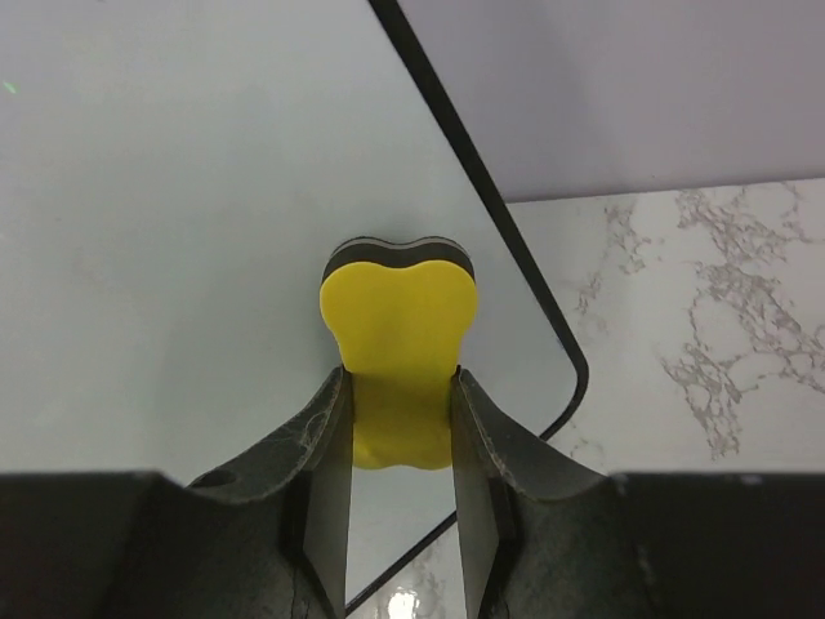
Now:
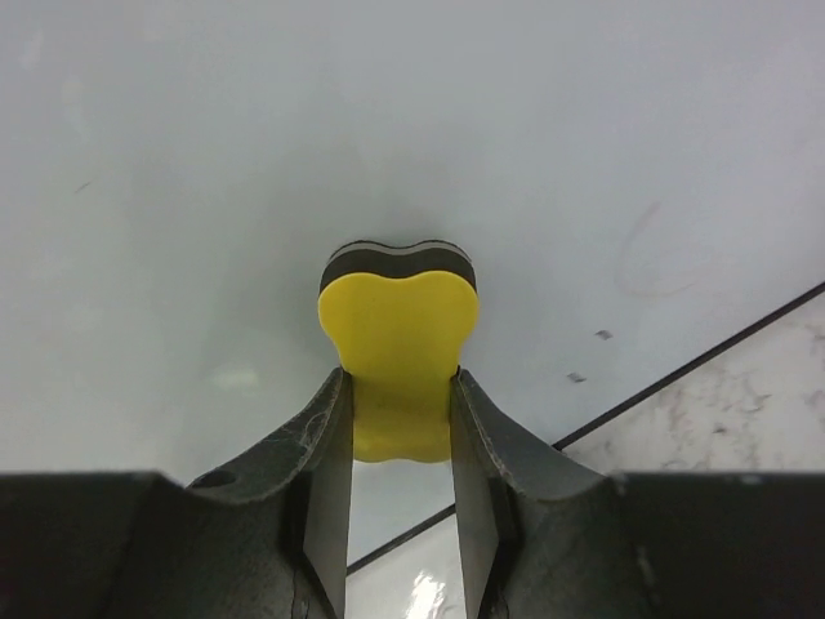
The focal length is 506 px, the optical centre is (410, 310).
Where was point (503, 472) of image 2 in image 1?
on the gripper
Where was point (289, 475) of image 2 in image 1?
on the gripper
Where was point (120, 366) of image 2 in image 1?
out of view
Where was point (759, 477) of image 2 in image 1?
on the gripper
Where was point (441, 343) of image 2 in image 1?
moved
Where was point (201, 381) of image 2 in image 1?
out of view
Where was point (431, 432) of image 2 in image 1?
moved
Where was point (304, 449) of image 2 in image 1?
on the gripper
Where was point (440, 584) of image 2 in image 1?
out of view
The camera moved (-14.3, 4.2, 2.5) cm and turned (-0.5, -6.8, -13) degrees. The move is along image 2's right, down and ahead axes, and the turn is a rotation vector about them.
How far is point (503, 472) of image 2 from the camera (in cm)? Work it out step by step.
Same point in image 1: it moves with the camera, so can't triangulate
Depth by eye ≈ 7.6 cm
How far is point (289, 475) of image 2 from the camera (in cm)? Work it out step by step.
Same point in image 1: it moves with the camera, so can't triangulate
Depth by eye ≈ 7.4 cm
